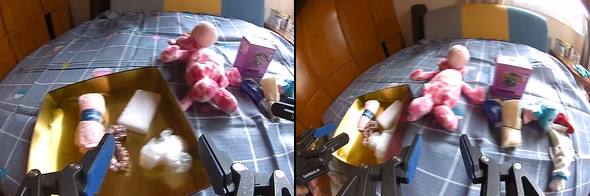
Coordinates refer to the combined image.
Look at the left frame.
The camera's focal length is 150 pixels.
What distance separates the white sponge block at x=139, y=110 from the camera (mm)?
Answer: Around 291 mm
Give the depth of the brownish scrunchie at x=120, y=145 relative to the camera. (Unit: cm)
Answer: Around 24.2 cm
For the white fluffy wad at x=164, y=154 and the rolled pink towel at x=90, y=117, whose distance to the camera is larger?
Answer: The rolled pink towel
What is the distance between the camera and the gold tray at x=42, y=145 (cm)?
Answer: Around 23.1 cm
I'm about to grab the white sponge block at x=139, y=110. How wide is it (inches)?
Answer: Around 2.4 in
